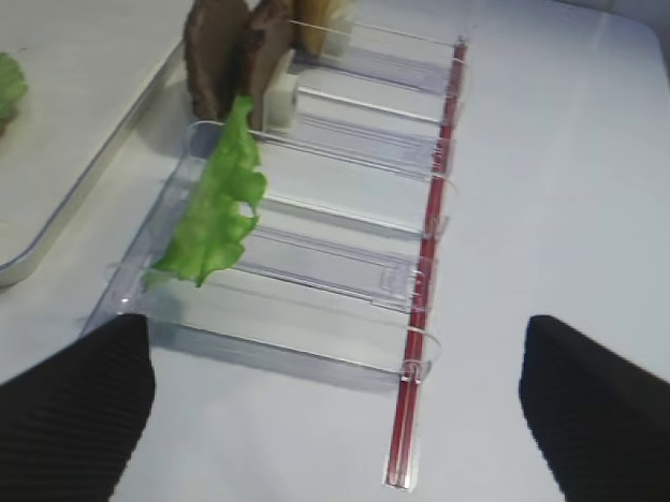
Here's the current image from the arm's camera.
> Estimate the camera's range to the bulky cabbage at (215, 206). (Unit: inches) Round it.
about 10 in
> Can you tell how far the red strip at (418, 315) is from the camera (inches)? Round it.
about 13 in
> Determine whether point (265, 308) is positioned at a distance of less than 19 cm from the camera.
no
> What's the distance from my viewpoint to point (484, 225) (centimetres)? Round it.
about 37 cm
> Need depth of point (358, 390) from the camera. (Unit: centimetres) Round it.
about 29 cm
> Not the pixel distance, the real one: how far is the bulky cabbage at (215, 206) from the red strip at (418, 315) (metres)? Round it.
about 0.14 m
